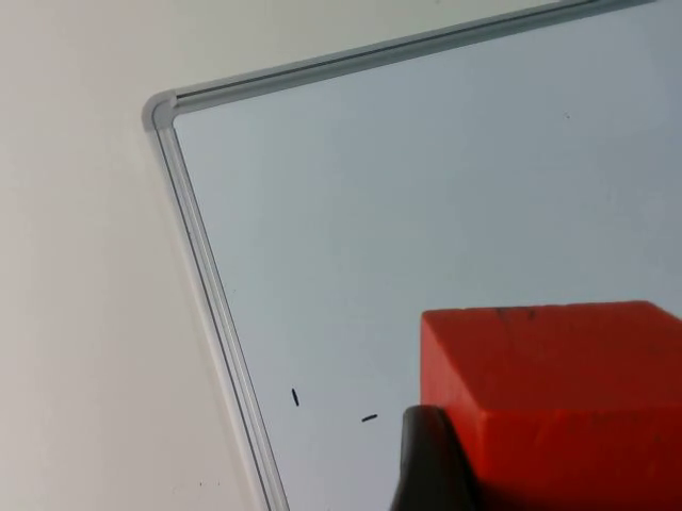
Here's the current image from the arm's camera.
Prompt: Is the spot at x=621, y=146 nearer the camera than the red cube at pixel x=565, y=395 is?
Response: No.

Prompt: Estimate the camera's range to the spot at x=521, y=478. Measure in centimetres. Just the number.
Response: 10

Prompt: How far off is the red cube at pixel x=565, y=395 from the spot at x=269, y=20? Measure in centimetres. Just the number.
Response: 42

